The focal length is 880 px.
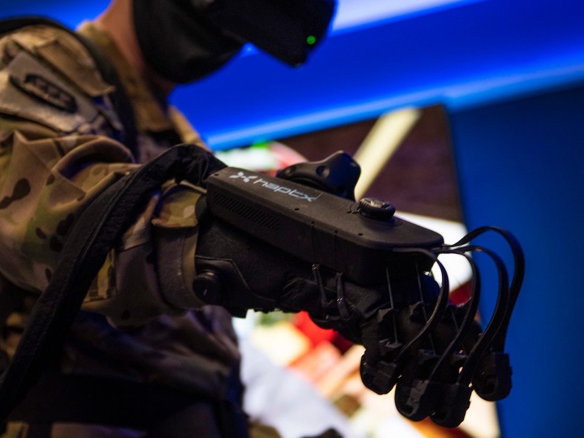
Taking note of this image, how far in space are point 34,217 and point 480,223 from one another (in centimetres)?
221

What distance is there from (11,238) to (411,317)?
1.42 ft

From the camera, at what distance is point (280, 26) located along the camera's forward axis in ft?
4.56

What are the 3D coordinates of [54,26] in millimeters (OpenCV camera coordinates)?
(-342, -277, 1252)

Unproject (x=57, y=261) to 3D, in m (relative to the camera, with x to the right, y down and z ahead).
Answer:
(-0.23, 0.04, 0.84)

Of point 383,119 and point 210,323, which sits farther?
point 383,119

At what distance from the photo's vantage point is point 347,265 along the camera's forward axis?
0.71 metres

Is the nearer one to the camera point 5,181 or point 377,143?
point 5,181

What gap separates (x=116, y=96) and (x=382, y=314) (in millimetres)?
629

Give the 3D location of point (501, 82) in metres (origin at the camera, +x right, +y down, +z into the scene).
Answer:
(0.71, -0.46, 2.97)

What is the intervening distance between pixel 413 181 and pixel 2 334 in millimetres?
1865

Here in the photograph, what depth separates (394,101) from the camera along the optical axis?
10.0 ft

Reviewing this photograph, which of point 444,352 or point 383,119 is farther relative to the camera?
point 383,119

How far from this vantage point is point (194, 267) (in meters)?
0.79

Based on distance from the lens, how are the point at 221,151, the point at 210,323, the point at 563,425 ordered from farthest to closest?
the point at 221,151, the point at 563,425, the point at 210,323

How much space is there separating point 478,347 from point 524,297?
2.18 metres

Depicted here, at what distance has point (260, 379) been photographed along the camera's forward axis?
8.97 feet

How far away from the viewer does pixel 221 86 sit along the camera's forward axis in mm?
2984

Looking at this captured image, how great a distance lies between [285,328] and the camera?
2779mm

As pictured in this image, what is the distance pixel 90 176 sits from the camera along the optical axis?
0.87 meters

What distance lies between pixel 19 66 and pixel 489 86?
7.18 feet

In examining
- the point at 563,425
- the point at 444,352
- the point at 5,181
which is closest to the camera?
the point at 444,352

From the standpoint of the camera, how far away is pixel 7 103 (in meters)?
1.00
